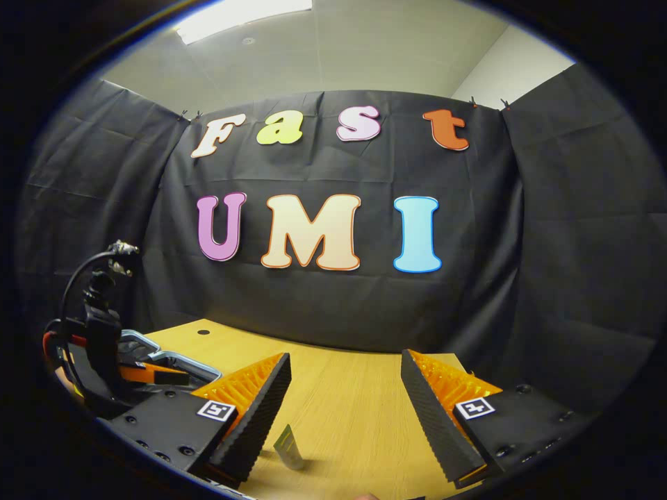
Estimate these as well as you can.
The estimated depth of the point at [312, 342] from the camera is 78.8 cm.
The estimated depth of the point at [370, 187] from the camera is 79.8 cm.
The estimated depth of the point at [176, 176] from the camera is 96.0 cm.
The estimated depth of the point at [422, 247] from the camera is 73.1 cm.
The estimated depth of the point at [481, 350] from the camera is 67.1 cm.
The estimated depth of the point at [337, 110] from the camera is 86.0 cm.
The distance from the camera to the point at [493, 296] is 68.9 cm.
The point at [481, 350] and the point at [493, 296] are 26.5 cm apart.
